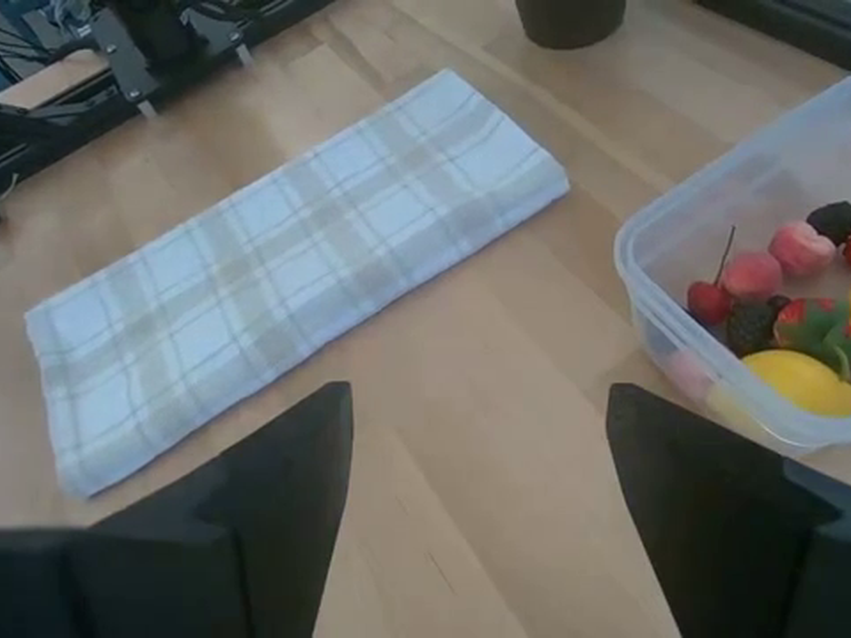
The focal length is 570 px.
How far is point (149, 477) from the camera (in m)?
0.340
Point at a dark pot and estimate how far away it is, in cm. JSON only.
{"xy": [562, 27], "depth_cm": 45.2}
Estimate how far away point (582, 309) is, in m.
0.335
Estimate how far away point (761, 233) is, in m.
0.326
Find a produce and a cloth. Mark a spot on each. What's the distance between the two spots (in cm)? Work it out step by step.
Produce: at (802, 248), depth ≈ 30.0 cm
Cloth: at (192, 321), depth ≈ 37.4 cm
Gap in the image plane ≈ 35.6 cm
Depth gap = 37.4 - 30.0 = 7.4 cm
Straight-line distance = √(gap in the image plane² + depth gap²) = √(35.6² + 7.4²) = 36.4 cm
